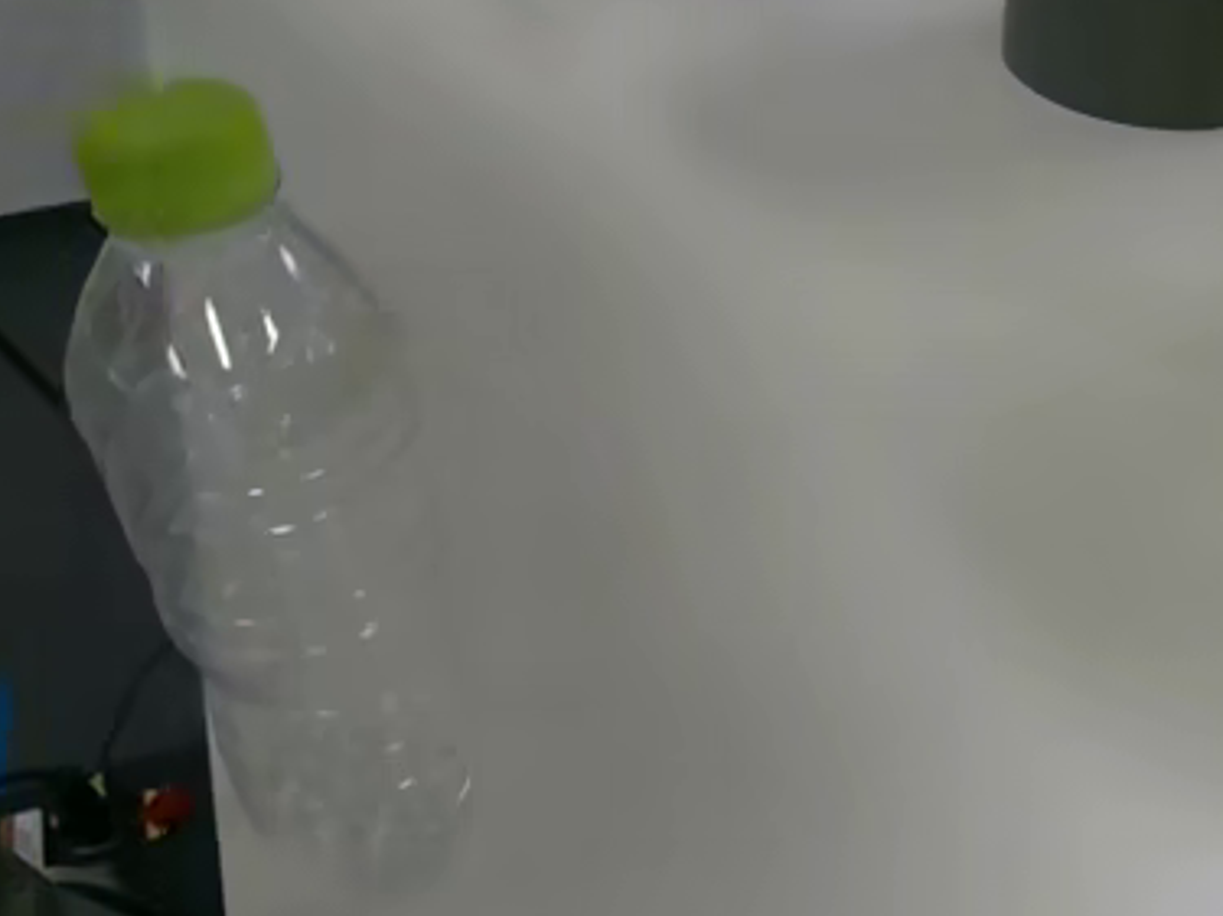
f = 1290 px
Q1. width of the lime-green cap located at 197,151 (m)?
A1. 0.030m.

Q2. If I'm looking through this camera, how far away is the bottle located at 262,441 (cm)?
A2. 23.4cm.

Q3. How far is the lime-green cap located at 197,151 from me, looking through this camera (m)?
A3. 0.210m.

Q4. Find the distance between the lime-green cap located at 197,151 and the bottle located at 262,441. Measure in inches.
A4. 2.0in.

